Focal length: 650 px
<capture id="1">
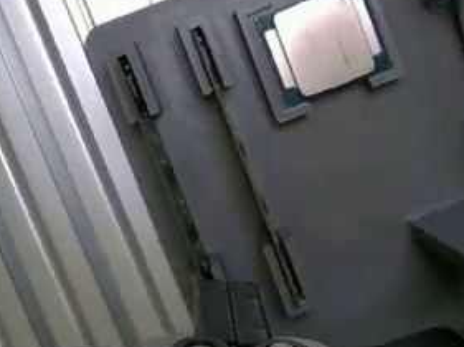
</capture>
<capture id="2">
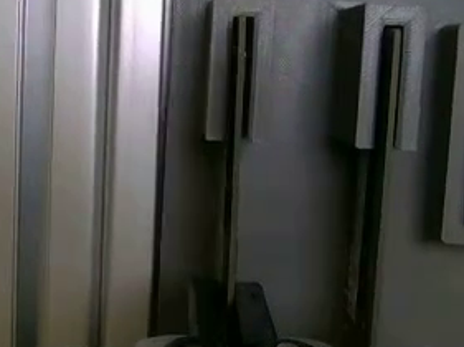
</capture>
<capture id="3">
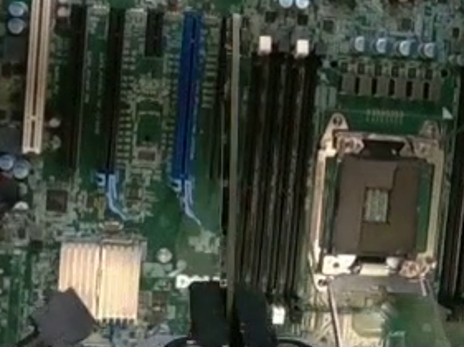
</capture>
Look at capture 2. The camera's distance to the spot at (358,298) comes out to 183 mm.
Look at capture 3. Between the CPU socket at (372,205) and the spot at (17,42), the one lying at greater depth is the CPU socket at (372,205).
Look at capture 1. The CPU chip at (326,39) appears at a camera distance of 305 mm.
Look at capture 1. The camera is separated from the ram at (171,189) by 310 mm.
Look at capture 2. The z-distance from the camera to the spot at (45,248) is 188 mm.
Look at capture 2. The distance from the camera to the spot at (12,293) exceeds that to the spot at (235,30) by 34 mm.
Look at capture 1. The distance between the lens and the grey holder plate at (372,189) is 329 mm.
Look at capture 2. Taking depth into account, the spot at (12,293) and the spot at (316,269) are 88 mm apart.
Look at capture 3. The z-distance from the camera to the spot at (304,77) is 365 mm.
